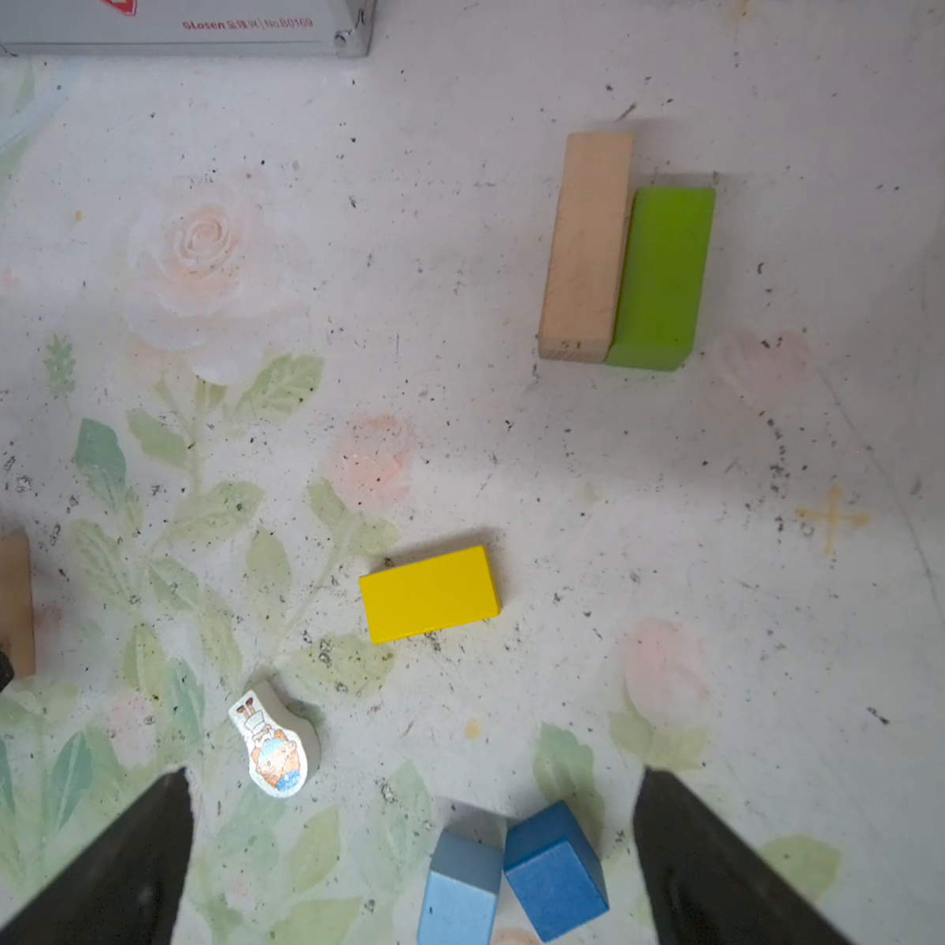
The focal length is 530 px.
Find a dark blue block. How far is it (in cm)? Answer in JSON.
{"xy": [556, 871], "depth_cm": 20.7}
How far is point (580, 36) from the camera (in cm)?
24.8
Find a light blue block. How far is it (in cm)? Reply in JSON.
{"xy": [459, 888], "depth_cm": 21.6}
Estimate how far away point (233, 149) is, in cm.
28.9
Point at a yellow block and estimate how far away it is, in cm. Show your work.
Position in the image: (430, 593)
Edges: (366, 611), (494, 579)
Apparent size = √((494 − 366)² + (611 − 579)²) = 132 px
True size ≈ 6.0 cm
Depth = focal length × true size / apparent size = 530 × 6.0 / 132 = 24.1 cm
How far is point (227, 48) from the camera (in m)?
0.28
